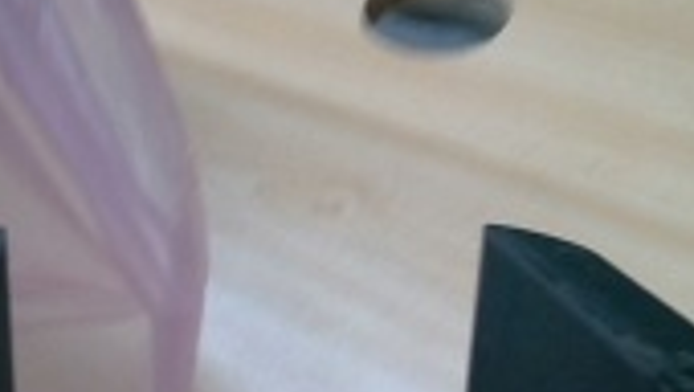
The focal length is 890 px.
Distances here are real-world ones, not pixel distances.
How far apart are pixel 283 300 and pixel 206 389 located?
0.111 feet

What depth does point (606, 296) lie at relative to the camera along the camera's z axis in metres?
0.089

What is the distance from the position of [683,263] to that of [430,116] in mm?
84

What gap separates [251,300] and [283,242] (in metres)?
0.022

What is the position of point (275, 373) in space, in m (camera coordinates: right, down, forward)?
(-0.019, 0.046, 0.228)

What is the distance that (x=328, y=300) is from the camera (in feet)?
0.798

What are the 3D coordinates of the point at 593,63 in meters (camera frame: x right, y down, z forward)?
(0.076, -0.042, 0.305)

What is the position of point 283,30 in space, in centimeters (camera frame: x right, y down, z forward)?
(-2.4, -5.9, 32.2)

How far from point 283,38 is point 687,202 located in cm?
13.9

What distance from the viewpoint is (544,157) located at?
27.7cm

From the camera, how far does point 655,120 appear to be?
28.6 cm

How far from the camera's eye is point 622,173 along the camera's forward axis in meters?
0.272

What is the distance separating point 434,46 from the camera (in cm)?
31.8

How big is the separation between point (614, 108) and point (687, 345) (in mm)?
219

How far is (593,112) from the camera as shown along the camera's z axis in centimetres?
29.0

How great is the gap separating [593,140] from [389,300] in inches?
3.30

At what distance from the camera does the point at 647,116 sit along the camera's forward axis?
0.288m

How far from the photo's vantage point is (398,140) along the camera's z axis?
0.284 metres
